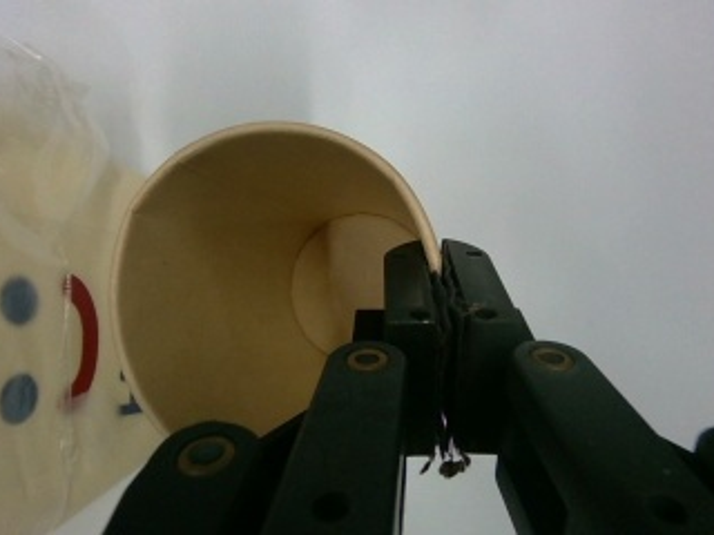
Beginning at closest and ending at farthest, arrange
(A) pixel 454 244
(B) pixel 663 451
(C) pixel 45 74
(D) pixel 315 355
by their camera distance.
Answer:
(B) pixel 663 451 < (A) pixel 454 244 < (C) pixel 45 74 < (D) pixel 315 355

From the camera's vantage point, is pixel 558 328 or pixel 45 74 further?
pixel 558 328

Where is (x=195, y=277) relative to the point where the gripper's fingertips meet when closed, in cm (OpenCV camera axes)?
(-6.7, -0.4, 4.1)

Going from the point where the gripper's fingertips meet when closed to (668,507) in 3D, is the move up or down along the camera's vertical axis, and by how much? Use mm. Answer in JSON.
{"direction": "down", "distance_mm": 17}

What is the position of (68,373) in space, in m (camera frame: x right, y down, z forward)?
(-0.093, 0.034, 0.161)

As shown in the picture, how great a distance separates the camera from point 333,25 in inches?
9.60

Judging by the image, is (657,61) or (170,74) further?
(170,74)

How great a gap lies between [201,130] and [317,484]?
23.4 cm

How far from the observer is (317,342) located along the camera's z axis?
0.654 feet

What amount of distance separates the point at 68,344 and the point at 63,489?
0.149 ft

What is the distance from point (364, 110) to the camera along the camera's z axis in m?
0.240

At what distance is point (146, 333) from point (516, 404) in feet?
0.309

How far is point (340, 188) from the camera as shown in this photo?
0.164m

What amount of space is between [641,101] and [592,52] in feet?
0.108

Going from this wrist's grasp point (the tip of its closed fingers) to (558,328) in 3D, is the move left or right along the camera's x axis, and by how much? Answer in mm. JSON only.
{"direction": "right", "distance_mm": 79}

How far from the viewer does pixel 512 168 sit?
0.748 ft

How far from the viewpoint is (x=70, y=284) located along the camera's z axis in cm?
16.5

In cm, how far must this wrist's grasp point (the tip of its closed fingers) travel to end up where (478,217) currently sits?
12.8

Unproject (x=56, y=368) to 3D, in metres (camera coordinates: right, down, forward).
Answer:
(-0.094, 0.032, 0.156)

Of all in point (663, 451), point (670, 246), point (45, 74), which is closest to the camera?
point (663, 451)

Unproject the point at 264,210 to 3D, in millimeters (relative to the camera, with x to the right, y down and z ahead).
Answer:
(-31, -20, 168)

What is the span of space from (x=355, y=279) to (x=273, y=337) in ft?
0.129

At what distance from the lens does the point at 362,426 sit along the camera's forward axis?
60 millimetres

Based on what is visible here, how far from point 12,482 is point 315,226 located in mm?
123

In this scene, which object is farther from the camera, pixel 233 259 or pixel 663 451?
pixel 233 259

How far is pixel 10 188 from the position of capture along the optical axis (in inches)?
5.69

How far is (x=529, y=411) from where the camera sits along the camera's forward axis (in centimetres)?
6.6
